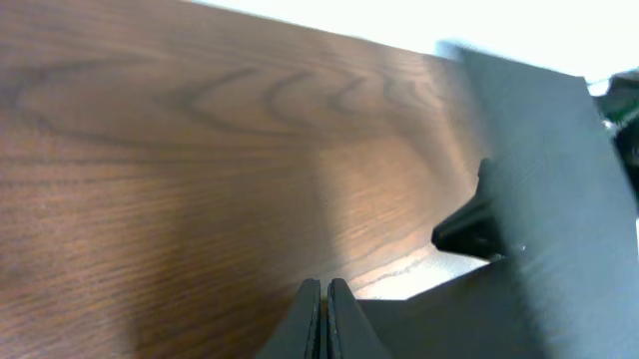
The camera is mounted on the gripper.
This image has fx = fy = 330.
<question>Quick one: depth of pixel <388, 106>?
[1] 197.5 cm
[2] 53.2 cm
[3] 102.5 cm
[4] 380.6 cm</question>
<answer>2</answer>
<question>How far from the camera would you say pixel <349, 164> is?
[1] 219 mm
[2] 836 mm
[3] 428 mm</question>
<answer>3</answer>
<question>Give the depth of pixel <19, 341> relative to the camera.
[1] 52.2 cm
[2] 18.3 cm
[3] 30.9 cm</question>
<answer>2</answer>
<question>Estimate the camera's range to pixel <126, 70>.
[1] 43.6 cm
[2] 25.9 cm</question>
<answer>2</answer>
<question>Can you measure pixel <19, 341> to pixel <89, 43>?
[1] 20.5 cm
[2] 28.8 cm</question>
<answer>1</answer>
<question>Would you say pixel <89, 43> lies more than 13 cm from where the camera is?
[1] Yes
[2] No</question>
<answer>1</answer>
